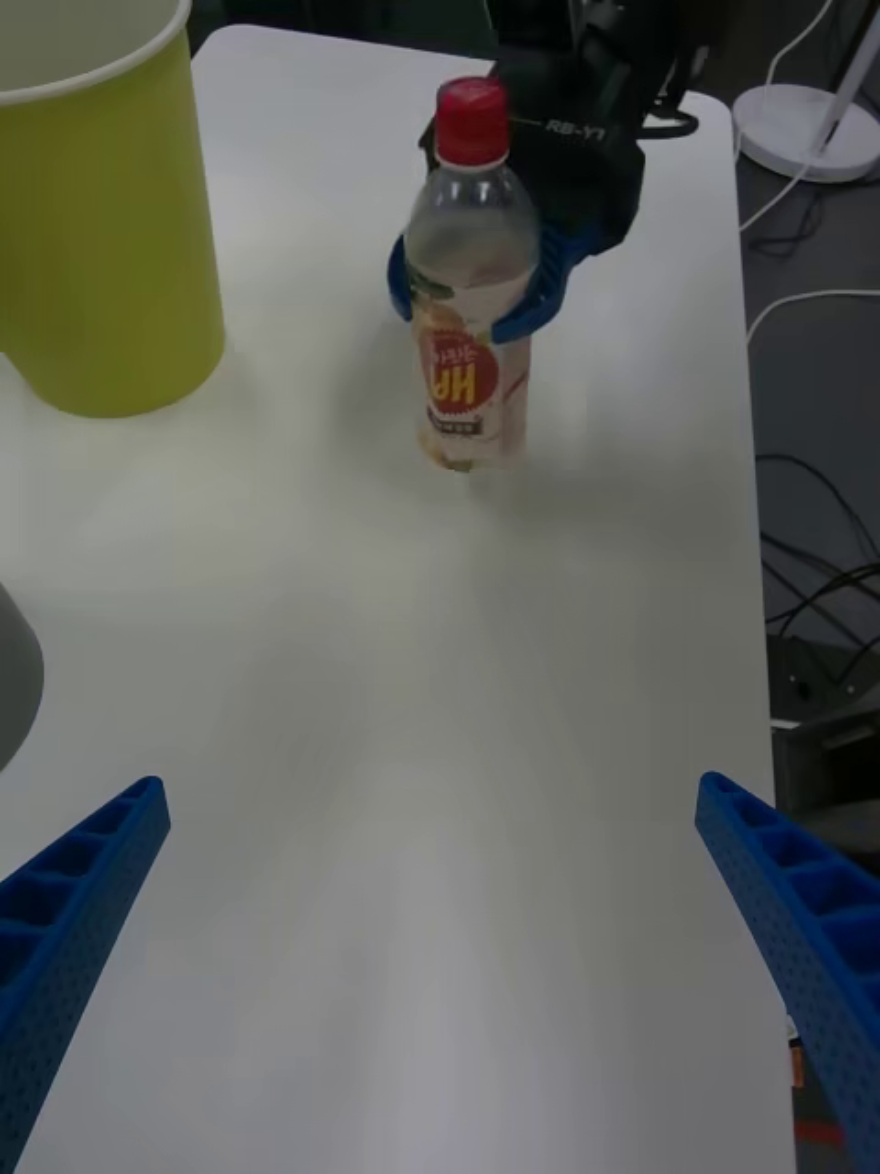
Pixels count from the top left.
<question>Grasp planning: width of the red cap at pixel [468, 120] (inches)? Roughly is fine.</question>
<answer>About 1 in</answer>
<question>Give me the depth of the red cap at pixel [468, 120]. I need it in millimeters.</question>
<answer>About 279 mm</answer>
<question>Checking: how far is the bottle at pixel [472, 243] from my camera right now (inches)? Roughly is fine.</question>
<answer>About 12 in</answer>
